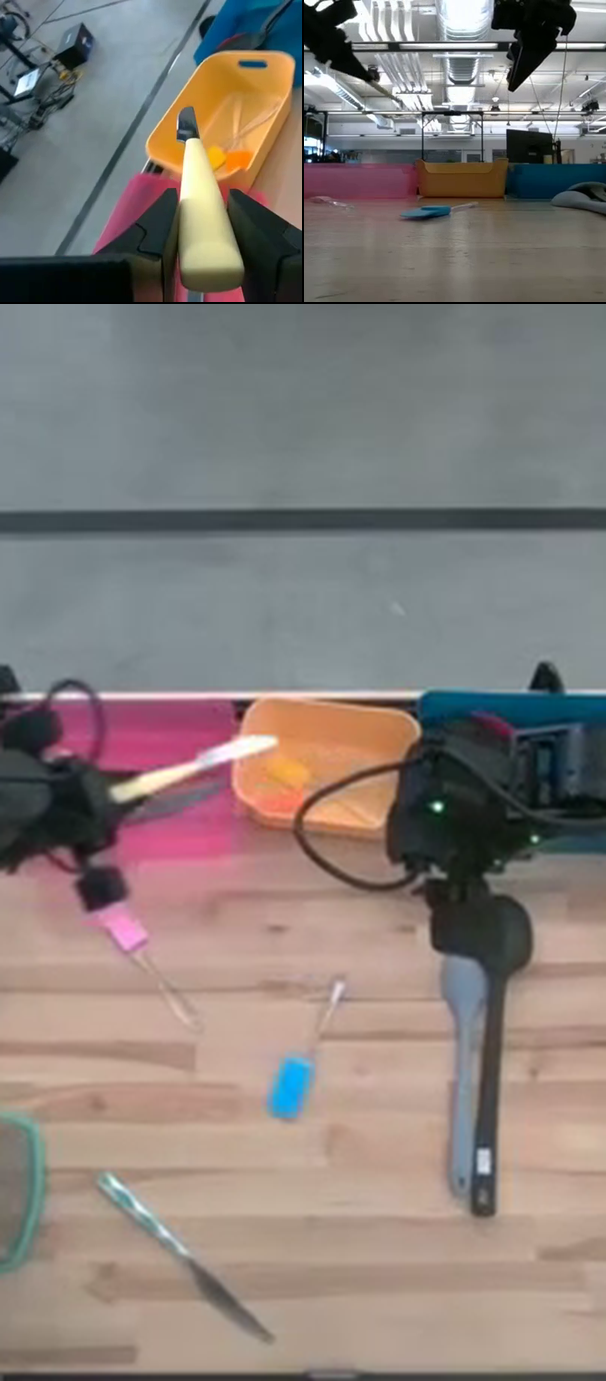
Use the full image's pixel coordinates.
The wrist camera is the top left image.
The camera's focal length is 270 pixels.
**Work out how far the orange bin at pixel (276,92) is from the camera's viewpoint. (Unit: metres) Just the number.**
0.392

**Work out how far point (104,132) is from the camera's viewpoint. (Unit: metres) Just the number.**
2.194

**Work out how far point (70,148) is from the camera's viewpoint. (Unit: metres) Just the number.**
2.320

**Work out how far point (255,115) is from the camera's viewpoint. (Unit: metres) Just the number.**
0.402

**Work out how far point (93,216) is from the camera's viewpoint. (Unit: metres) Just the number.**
1.735

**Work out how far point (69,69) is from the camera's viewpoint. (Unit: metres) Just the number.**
3.203

